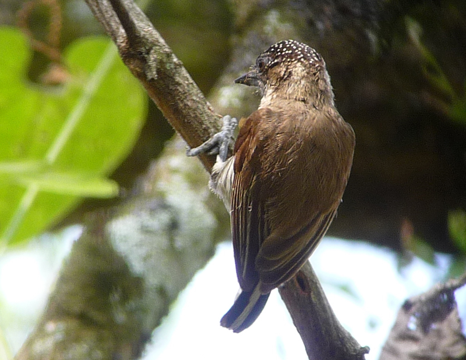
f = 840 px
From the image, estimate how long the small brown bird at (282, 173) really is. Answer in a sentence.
It's about 0.086m long.
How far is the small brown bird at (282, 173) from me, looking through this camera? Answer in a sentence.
The small brown bird at (282, 173) sits about 0.248m away.
